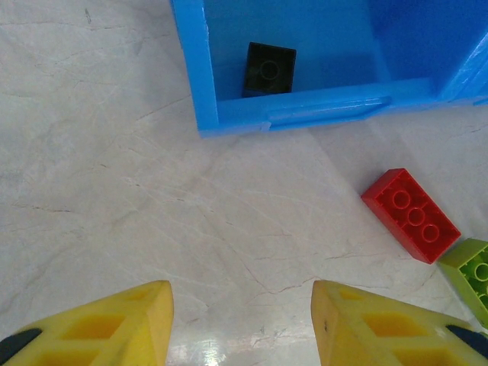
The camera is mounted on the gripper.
Would the green lego located at <476, 274> sit on the left once the photo is rotated through 180 degrees? Answer in JSON.
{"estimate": "yes"}
To help a person at the camera spot the red lego located at <410, 216>, should I tell them it's left or right of the black lego located at <270, 70>? Answer in JSON.
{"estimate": "right"}
Turning the image 90 degrees clockwise, in which half would the red lego located at <410, 216> land, bottom or top? Answer in JSON.
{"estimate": "bottom"}
If you edit the photo so the black lego located at <270, 70> and the green lego located at <476, 274> trade places, would the black lego located at <270, 70> then be on the left or right of the green lego located at <476, 274>? Answer in JSON.
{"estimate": "right"}
